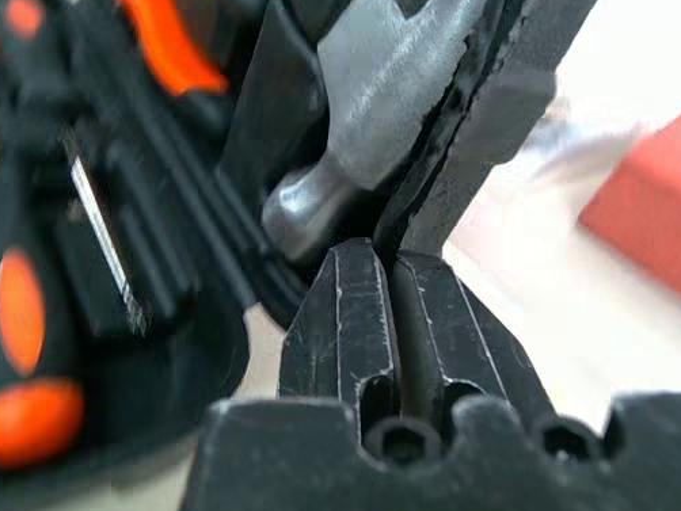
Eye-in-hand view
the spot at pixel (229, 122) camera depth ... 5 inches
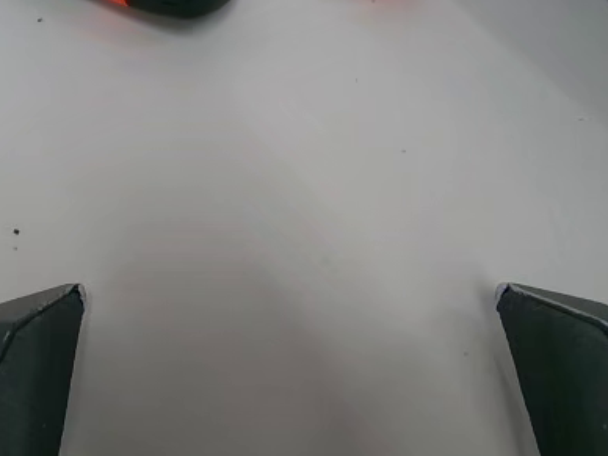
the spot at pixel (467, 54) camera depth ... 6 inches
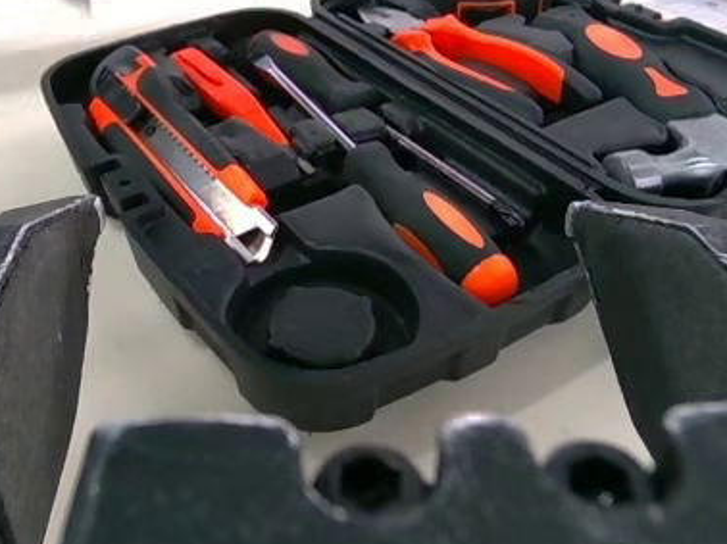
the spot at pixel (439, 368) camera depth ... 9 inches
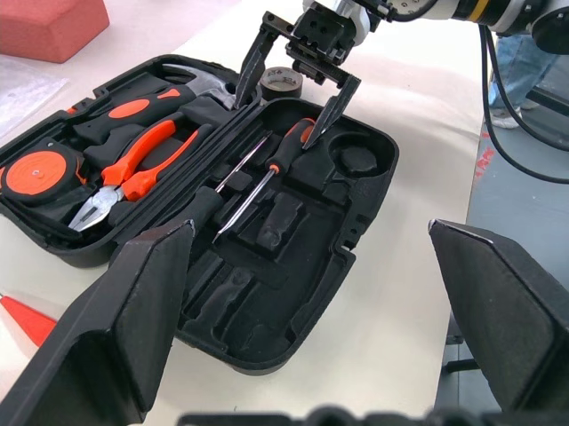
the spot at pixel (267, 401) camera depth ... 8 inches
